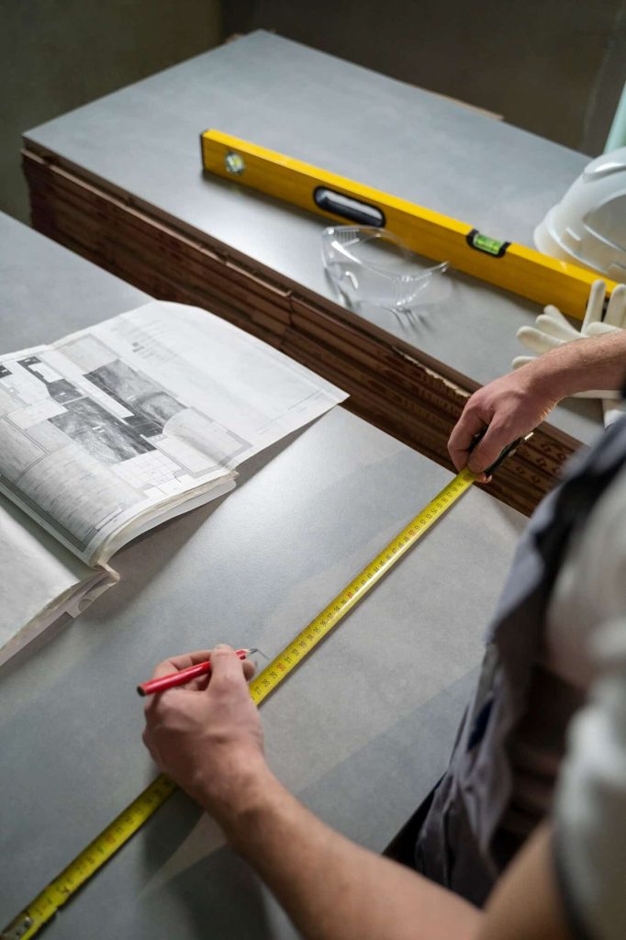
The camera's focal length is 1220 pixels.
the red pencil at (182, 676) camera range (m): 1.3
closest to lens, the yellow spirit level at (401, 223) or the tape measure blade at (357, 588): tape measure blade
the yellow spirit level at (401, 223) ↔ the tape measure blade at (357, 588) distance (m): 0.7
